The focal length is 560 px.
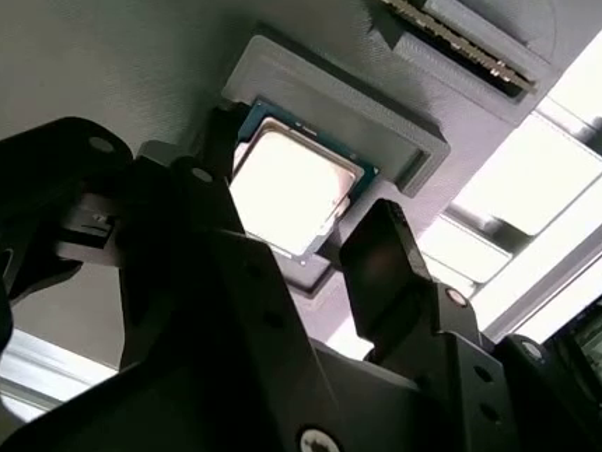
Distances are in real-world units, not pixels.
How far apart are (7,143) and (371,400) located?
7.6 centimetres

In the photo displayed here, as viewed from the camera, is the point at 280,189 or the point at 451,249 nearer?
the point at 280,189

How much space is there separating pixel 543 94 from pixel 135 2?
9.8 centimetres

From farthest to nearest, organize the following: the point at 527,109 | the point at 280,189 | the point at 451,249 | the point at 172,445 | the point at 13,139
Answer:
the point at 451,249
the point at 280,189
the point at 527,109
the point at 13,139
the point at 172,445

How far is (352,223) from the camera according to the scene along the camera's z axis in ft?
0.536

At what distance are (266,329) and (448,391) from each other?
33mm

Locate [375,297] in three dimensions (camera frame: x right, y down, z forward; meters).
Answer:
(0.018, 0.017, 0.138)

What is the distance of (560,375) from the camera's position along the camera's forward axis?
110 millimetres

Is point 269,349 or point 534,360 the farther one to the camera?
point 534,360

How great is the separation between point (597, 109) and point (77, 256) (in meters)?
0.143

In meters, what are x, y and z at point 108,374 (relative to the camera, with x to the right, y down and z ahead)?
(-0.076, 0.058, 0.213)

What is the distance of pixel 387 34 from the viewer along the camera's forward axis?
0.412 ft

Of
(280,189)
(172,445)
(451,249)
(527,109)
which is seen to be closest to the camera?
(172,445)

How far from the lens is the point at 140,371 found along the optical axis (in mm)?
74

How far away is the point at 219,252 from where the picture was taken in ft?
0.288

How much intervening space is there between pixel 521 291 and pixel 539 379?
0.096 m

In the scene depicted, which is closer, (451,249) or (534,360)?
(534,360)

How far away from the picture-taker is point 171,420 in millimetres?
67

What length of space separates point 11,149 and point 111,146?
2.0 centimetres

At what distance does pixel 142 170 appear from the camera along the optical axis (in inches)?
4.42

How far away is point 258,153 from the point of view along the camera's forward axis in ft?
0.461

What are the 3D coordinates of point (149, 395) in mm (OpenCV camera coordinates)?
(-19, 21, 68)

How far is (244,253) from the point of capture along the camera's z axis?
9.1 centimetres
